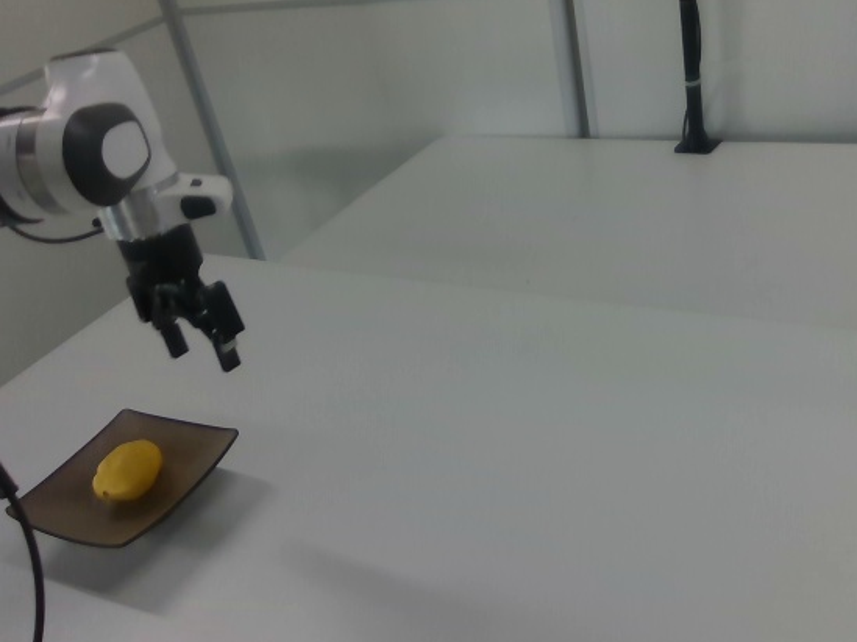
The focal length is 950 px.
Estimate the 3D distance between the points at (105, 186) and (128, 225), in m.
0.105
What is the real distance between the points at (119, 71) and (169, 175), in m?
0.110
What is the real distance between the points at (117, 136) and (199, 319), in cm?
22.6
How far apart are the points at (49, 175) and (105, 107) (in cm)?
8.8
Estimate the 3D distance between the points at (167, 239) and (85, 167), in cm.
15.4
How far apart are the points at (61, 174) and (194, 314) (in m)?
0.236
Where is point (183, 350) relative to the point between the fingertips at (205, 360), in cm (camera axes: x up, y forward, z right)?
1.0, 2.6, -3.3
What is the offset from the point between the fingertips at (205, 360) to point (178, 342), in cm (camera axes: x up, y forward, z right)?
1.9, 1.9, -3.6
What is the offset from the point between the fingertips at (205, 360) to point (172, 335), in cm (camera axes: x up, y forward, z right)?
2.8, 1.1, -4.1
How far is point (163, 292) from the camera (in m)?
1.021
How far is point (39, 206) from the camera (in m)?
0.841
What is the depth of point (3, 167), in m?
0.821
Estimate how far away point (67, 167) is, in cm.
81.3
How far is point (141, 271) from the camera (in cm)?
97.4
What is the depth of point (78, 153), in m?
0.817
